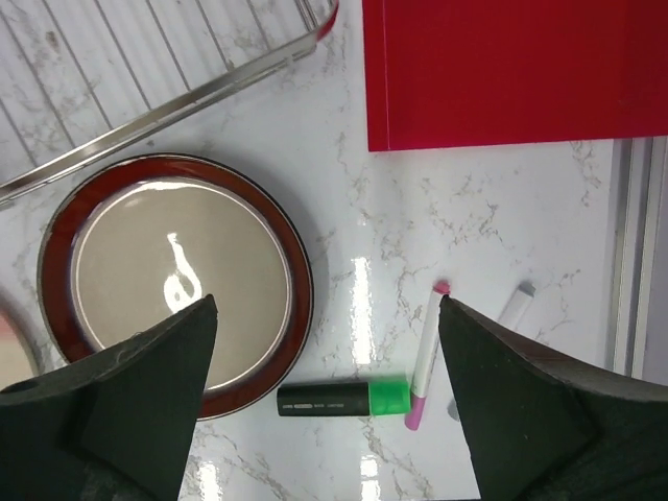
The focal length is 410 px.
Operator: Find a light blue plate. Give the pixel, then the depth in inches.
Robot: I don't see a light blue plate.
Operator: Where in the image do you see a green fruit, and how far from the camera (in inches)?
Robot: I don't see the green fruit anywhere in the frame.
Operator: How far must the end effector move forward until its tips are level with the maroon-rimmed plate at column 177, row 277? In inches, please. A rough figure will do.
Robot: About 4 inches
